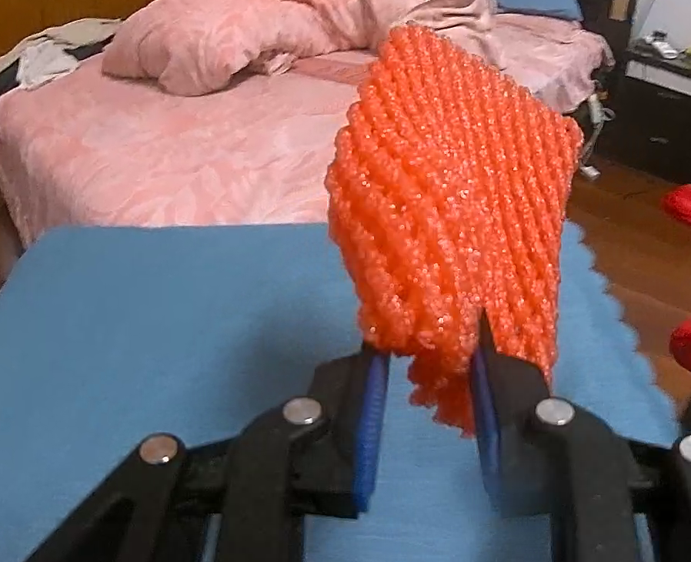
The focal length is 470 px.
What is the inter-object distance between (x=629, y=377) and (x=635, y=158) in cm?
165.7

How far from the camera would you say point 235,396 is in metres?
0.32

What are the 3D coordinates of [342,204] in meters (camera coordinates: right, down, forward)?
(-0.001, -0.021, 0.127)

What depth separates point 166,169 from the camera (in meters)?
0.66

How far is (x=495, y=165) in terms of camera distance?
0.14 metres

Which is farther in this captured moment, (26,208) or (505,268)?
(26,208)

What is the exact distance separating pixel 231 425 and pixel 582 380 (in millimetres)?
250

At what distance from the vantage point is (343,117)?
826 millimetres

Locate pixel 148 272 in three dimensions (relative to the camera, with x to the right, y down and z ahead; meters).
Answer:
(-0.188, -0.003, 0.422)

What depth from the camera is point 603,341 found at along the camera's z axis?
0.34 metres

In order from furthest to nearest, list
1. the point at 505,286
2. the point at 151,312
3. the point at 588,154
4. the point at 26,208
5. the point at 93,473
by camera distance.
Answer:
the point at 588,154 > the point at 26,208 > the point at 151,312 > the point at 93,473 > the point at 505,286

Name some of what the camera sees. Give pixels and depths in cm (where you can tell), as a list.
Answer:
- orange foam net sleeve (455, 197)
- blue cloth (156, 335): 36.4 cm

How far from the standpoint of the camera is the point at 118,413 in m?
0.31

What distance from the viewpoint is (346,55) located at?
1139 millimetres

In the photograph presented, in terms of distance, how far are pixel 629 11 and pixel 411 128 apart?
6.841 ft

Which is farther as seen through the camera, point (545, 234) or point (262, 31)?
point (262, 31)

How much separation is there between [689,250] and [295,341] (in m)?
1.41

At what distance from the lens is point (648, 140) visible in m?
1.50
